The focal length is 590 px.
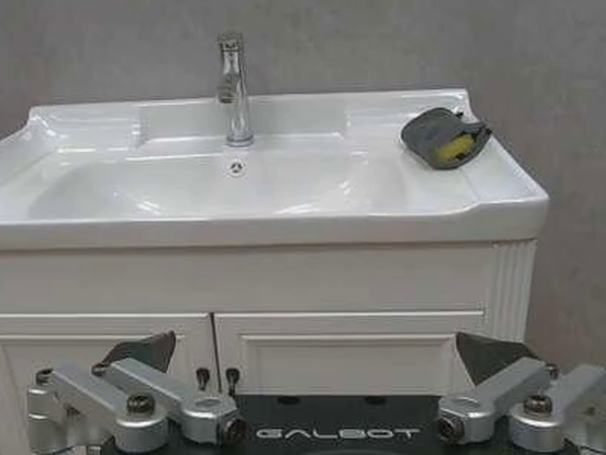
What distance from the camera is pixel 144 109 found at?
1.058 m

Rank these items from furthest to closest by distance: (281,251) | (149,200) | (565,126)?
(565,126) > (149,200) > (281,251)

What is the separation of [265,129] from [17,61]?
0.472 m

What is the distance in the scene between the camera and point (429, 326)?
2.369 ft

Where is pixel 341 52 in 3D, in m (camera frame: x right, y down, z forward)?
(0.068, -0.311, 1.040)

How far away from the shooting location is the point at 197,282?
2.329ft

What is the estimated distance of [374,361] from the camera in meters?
0.749

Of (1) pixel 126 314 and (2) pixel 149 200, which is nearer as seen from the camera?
(1) pixel 126 314

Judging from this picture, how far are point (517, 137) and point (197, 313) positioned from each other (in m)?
0.701

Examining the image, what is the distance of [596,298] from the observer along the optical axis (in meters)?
1.238

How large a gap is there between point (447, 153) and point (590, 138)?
39.5 cm

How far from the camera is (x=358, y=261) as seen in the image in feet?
2.263

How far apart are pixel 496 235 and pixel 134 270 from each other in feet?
1.382

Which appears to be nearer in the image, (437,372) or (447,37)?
(437,372)

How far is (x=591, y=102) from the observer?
107.4cm

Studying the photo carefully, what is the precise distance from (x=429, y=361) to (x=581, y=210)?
0.601 metres

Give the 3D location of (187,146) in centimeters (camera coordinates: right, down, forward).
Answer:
(-20.5, -14.4, 103.8)

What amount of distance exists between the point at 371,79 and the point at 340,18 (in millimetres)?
121

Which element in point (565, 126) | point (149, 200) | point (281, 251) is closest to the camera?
point (281, 251)

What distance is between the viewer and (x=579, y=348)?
4.221ft

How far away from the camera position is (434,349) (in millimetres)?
736

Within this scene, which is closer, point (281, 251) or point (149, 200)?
point (281, 251)

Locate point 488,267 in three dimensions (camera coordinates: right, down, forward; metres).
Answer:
(0.213, 0.046, 0.688)
